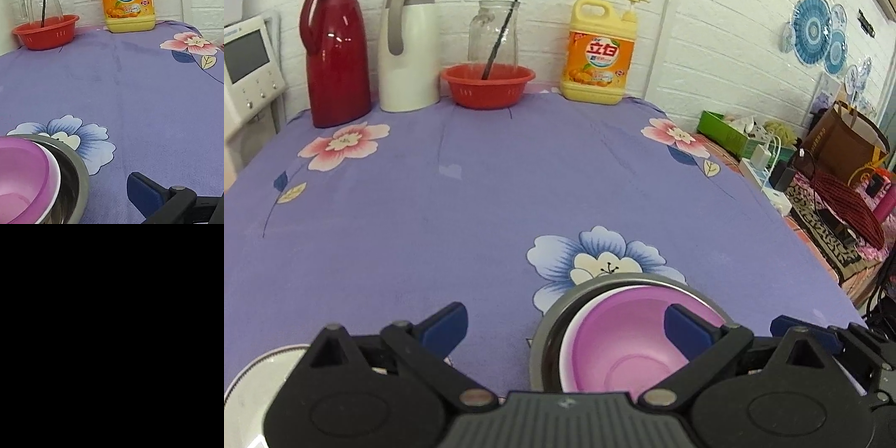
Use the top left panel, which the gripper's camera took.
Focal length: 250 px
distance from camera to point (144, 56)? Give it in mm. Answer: 485 mm
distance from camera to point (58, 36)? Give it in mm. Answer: 607 mm
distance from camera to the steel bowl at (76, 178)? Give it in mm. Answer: 163 mm
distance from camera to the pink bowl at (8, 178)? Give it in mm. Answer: 188 mm
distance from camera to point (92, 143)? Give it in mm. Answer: 274 mm
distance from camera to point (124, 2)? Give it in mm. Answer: 633 mm
